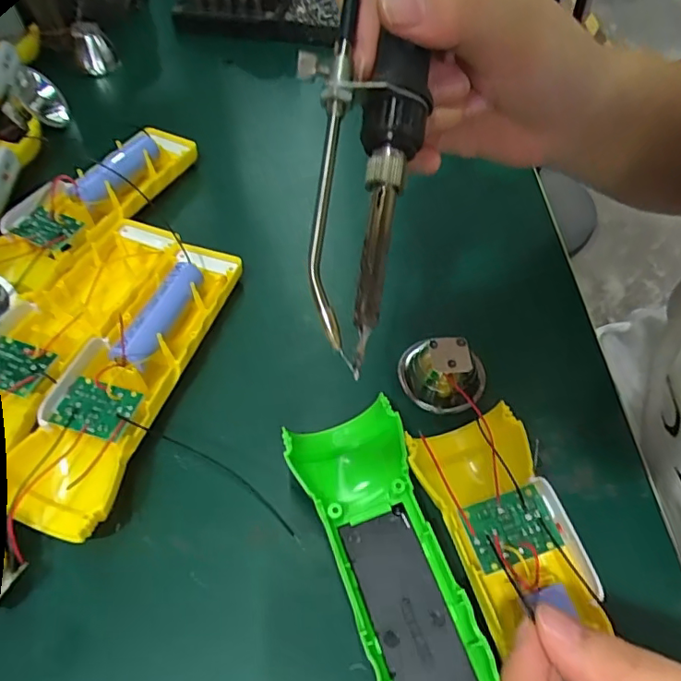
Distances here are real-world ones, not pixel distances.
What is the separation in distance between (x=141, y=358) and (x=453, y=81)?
17.8 cm

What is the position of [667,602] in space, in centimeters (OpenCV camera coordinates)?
(13.7, 11.0, 22.8)

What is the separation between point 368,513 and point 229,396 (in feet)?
0.306

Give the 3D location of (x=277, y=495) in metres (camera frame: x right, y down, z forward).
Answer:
(-0.030, 0.074, 0.259)

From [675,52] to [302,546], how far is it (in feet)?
6.967

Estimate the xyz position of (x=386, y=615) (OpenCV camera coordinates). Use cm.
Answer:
(1.8, 10.9, 21.7)

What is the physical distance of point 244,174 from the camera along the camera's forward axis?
0.384 m

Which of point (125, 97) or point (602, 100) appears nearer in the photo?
point (602, 100)

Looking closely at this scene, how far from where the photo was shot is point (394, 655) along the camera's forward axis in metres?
0.210

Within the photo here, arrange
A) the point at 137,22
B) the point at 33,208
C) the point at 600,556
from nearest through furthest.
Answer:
1. the point at 600,556
2. the point at 33,208
3. the point at 137,22

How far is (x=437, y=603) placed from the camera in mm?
218

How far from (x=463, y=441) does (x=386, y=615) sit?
85 mm

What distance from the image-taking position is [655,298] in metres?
1.206

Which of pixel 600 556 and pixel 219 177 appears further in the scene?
pixel 219 177

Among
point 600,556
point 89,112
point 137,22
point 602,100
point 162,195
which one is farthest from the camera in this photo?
point 137,22

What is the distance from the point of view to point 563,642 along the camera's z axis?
0.149 meters

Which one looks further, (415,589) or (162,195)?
(162,195)

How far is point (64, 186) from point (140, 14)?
0.899 feet

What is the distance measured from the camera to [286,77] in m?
0.432

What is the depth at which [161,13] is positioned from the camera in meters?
0.488

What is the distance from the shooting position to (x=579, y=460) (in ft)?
0.852

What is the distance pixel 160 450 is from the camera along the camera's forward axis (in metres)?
0.260

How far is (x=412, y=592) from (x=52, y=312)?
230 millimetres
